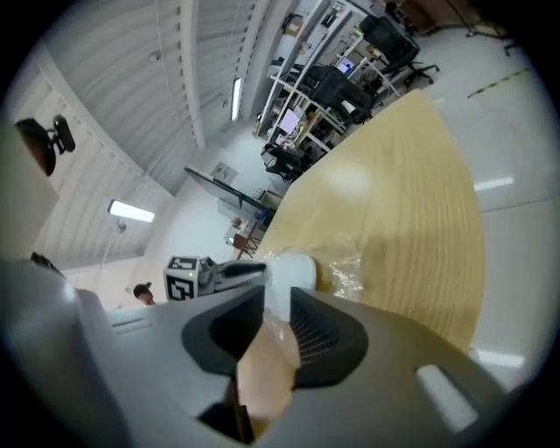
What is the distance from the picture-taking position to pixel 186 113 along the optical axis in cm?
176.0

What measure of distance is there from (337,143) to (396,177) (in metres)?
2.798

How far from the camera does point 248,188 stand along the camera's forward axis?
3.207 meters

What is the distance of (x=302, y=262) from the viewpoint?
177 millimetres

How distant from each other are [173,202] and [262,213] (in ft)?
8.173

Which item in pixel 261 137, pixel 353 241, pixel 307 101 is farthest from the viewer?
pixel 261 137

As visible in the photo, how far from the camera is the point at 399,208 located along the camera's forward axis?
0.339 ft

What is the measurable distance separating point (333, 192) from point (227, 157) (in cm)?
367.0

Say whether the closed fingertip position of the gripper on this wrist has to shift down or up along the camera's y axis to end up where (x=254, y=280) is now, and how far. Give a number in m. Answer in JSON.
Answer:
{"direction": "down", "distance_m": 0.057}

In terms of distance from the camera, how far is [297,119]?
91.52 inches

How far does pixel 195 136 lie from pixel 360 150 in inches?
141.61

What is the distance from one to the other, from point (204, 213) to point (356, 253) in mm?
3365

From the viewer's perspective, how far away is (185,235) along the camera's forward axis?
2.702m

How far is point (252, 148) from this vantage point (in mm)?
3457

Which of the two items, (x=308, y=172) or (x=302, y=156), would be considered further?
(x=302, y=156)

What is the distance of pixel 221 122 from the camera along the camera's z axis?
3073 millimetres

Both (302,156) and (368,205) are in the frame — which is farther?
(302,156)

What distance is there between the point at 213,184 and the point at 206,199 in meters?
2.035

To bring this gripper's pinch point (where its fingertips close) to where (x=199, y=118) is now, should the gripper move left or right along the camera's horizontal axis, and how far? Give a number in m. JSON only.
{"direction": "left", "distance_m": 1.583}

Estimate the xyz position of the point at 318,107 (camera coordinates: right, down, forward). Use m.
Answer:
(0.825, -2.447, 2.239)

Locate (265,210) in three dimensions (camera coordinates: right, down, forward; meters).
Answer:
(-0.202, -0.161, 1.903)

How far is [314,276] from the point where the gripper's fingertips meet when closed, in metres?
0.074

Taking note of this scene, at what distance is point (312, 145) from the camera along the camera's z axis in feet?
7.707

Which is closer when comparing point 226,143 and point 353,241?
point 353,241

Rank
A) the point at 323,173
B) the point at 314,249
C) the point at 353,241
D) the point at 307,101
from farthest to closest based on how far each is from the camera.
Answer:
the point at 307,101 → the point at 323,173 → the point at 314,249 → the point at 353,241

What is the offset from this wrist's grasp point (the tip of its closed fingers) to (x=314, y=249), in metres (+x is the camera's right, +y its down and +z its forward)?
(0.064, -0.007, 0.100)

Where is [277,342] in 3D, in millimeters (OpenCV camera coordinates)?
(-3, 185, 160)
